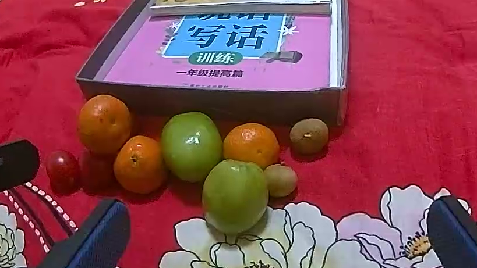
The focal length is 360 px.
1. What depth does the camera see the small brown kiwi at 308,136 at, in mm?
Approx. 240 millimeters.
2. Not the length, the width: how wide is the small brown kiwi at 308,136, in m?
Approx. 0.027 meters.
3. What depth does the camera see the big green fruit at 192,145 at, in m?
Approx. 0.227 meters.
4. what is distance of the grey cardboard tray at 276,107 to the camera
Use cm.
Approx. 25.5 centimeters.
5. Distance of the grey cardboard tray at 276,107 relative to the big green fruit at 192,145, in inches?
Approx. 2.6 inches.
